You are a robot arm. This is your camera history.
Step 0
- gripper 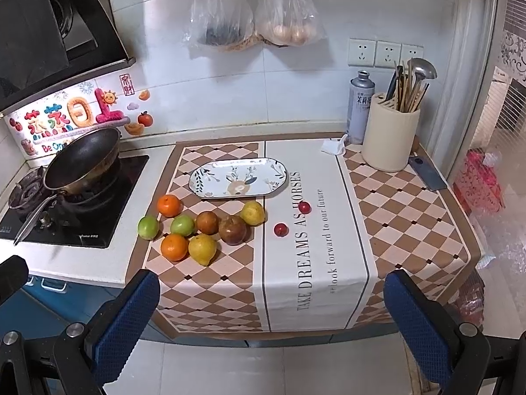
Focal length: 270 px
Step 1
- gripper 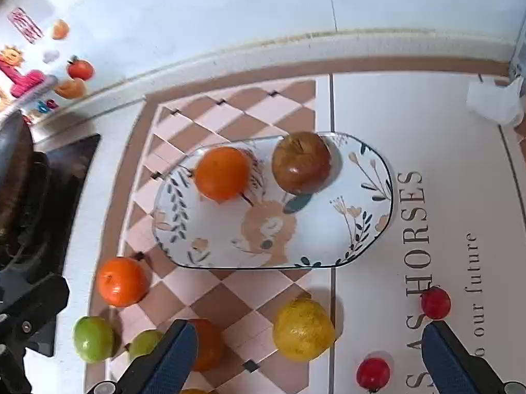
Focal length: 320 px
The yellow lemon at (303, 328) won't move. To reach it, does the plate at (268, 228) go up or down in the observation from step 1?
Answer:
down
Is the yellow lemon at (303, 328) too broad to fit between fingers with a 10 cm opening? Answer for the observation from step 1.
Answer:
no
